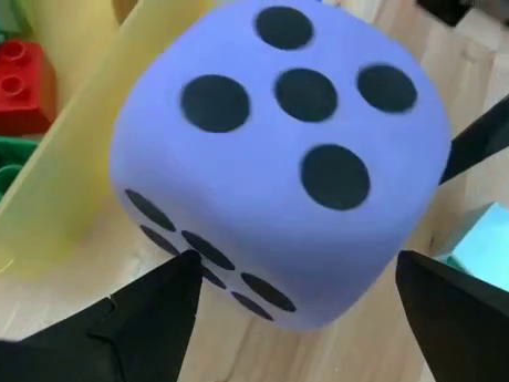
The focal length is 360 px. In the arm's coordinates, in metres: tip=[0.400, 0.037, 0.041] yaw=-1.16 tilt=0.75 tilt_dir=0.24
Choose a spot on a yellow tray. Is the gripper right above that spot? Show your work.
Yellow tray: pixel (40, 222)
Where the gripper would land: (305, 265)
Offset right in the picture ≈ -0.081 m
Offset up in the picture ≈ 0.011 m
Picture right, in the arm's axes = (cos(yaw), sin(yaw)) = (cos(-1.16), sin(-1.16)) = (0.399, -0.917)
Picture up, in the arm's axes = (-sin(yaw), cos(yaw)) = (0.917, 0.399)
Move = offset right · picture right + offset up · picture up = -0.081 · (0.399, -0.917) + 0.011 · (0.917, 0.399) = (-0.022, 0.079) m
Goal = tip + move = (0.400, 0.037) + (-0.022, 0.079) = (0.378, 0.116) m
Distance to move = √((-0.022)² + 0.079²) = 0.082 m
Lined up (within 0.02 m)? 0.082 ≥ 0.02, so no
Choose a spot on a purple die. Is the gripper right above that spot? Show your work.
Purple die: pixel (281, 142)
Where the gripper would land: (305, 265)
Offset right in the picture ≈ -0.014 m
Offset up in the picture ≈ 0.018 m
Picture right, in the arm's axes = (cos(yaw), sin(yaw)) = (cos(-1.16), sin(-1.16)) = (0.399, -0.917)
Picture up, in the arm's axes = (-sin(yaw), cos(yaw)) = (0.917, 0.399)
Move = offset right · picture right + offset up · picture up = -0.014 · (0.399, -0.917) + 0.018 · (0.917, 0.399) = (0.011, 0.020) m
Goal = tip + move = (0.400, 0.037) + (0.011, 0.020) = (0.411, 0.057) m
Distance to move = √(0.011² + 0.020²) = 0.023 m
Lined up (within 0.02 m)? 0.023 ≥ 0.02, so no
